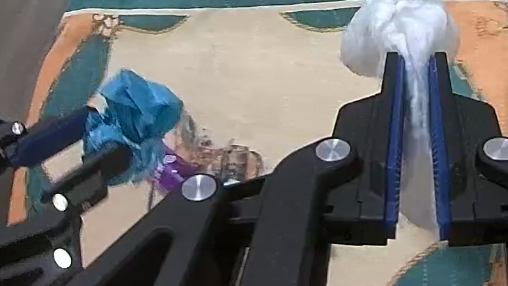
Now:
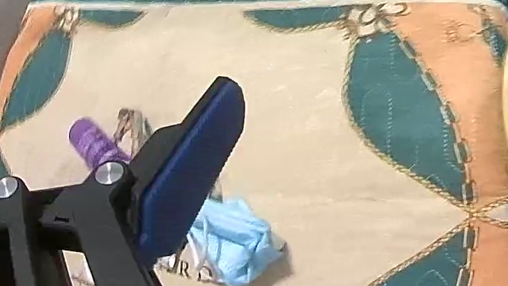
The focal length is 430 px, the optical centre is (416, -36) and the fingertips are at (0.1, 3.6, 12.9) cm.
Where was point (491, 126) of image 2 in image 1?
out of view
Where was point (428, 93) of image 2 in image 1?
[460, 82]
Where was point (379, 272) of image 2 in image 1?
[419, 249]
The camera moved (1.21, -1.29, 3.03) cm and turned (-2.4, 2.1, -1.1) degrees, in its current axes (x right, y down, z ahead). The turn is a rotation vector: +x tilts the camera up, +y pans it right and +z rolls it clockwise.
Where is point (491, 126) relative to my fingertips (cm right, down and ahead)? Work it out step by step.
Same point in image 1: out of view, so can't triangulate
Depth by eye: about 26.8 cm
Right of the camera: about 5.0 cm
Down from the camera: about 10.7 cm
From the fingertips = (right, down, depth) - fingertips = (5.0, 10.7, 26.8) - (0.1, 3.6, 12.9) = (4.9, 7.1, 13.9) cm
Between the fingers? no
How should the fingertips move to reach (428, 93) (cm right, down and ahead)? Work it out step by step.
Same point in image 1: (460, 82)
Lens distortion: small
With the camera's turn undone = (460, 82) rotated by (2.4, -2.1, 1.1) degrees = (442, 63)
Disparity in y = 63 - 93 = -30 px
Pixels from centre = 63 - (-36) = 99 px
Depth = (focal length * move down - pixels from centre * move ahead) / disparity = (430 * (-1.29) - 99 * 3.03) / (-30) = (-554.7 - 299.97) / (-30) = -854.67 / (-30) = 28.5 cm
Right of the camera: about 0.9 cm
Down from the camera: about 8.8 cm
From the fingertips = (right, down, depth) - fingertips = (0.9, 8.8, 28.5) - (0.1, 3.6, 12.9) = (0.8, 5.2, 15.6) cm
Between the fingers? no
